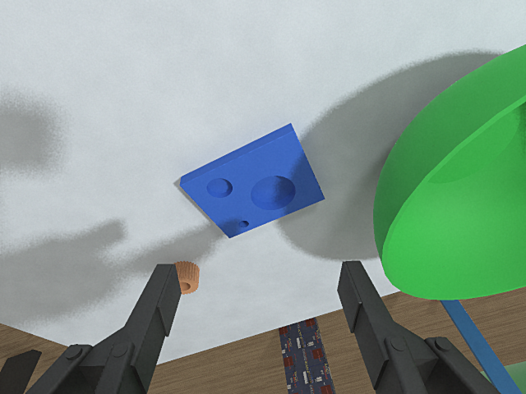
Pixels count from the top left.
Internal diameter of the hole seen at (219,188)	2 centimeters
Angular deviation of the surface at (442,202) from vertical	51 degrees
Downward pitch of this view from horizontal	48 degrees
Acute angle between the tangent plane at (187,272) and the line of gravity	1 degree
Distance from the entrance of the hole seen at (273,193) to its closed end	1 centimeter
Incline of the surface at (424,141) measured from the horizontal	74 degrees
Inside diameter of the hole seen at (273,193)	3 centimeters
